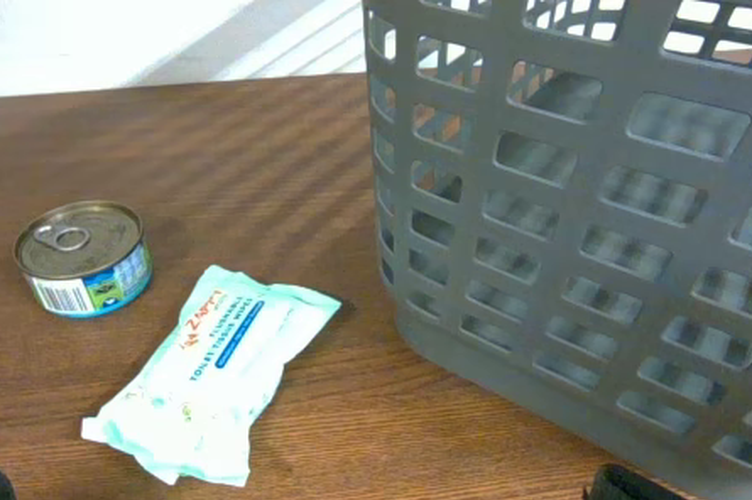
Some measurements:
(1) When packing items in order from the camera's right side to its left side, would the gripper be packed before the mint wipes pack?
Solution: yes
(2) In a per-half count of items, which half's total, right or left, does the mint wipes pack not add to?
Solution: right
